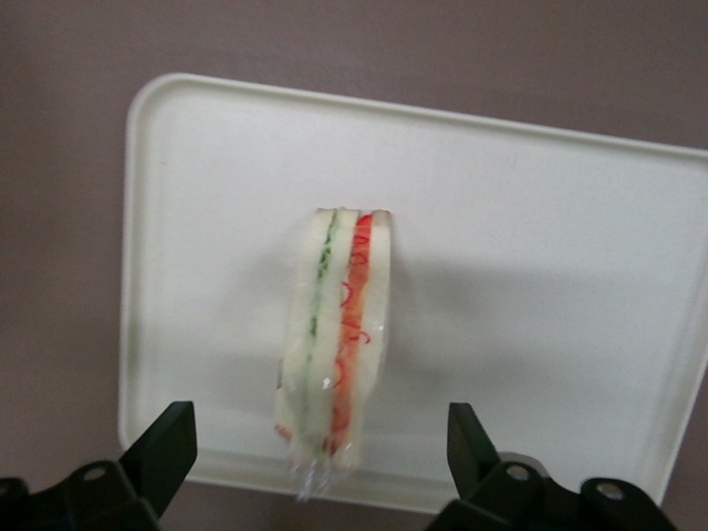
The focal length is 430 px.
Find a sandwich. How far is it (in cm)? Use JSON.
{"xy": [332, 344], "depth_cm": 20.9}
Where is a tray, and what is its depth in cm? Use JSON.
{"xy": [531, 221], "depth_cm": 27.1}
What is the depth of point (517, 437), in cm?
30.1
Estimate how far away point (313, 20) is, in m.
0.251
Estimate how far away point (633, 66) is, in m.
0.251
